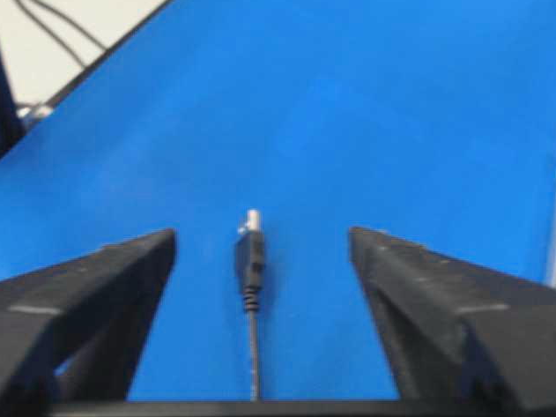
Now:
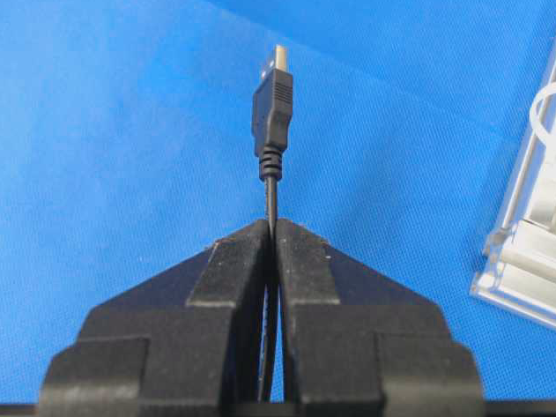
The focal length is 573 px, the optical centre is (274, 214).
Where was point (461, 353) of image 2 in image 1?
on the gripper
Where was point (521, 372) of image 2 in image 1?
out of view
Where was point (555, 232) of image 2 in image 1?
out of view
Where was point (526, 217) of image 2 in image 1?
out of view
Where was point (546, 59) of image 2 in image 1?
out of view
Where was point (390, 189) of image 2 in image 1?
out of view
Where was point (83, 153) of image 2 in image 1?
out of view
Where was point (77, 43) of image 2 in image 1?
out of view
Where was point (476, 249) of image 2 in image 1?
out of view
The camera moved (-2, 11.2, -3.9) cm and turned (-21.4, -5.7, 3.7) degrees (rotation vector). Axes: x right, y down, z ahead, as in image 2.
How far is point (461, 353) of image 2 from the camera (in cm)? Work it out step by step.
In image 1: it moves with the camera, so can't triangulate
Depth ≈ 7.1 cm
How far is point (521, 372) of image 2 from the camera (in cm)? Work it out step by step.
In image 1: out of view, so can't triangulate
Depth ≈ 23.6 cm
